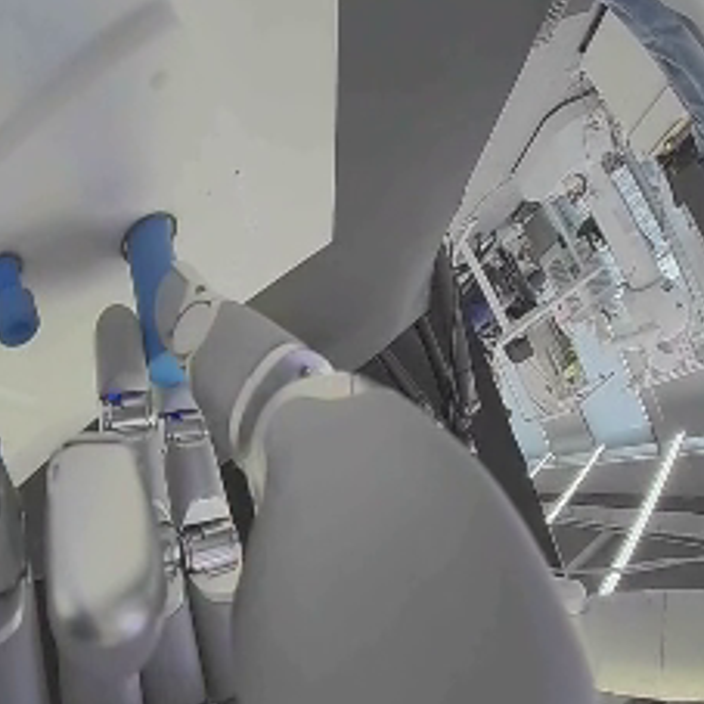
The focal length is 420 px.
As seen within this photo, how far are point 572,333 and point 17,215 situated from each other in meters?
4.193

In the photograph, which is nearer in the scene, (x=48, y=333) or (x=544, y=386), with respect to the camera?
(x=48, y=333)

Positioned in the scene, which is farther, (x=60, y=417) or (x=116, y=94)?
(x=60, y=417)

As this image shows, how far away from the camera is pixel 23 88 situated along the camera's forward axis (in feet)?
0.233

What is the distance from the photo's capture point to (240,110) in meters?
0.130

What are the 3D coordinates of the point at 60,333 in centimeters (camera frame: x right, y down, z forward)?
(-11.2, -1.0, 13.9)

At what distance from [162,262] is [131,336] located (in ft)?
0.071

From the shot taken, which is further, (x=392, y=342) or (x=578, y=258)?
(x=578, y=258)

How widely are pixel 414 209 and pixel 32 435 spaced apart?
0.272 meters

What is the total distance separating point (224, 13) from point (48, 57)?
46mm

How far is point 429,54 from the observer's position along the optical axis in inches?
6.76

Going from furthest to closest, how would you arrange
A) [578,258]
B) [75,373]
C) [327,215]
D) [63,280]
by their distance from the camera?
[578,258] → [327,215] → [75,373] → [63,280]

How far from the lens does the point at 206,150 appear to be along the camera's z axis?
13.2 centimetres

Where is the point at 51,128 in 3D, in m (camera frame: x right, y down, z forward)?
(-0.071, -0.049, 0.084)

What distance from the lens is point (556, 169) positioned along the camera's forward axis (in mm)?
2570

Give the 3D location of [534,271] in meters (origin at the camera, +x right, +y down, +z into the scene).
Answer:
(1.633, -0.612, 3.632)

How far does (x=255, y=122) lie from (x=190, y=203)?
0.110 feet

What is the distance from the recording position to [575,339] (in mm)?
3701

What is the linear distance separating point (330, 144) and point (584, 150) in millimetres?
2839

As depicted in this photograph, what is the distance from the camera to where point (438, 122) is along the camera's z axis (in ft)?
0.740

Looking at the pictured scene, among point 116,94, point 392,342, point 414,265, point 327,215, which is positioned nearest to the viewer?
point 116,94

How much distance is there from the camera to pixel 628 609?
1.167 feet

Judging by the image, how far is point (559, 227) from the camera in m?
3.471
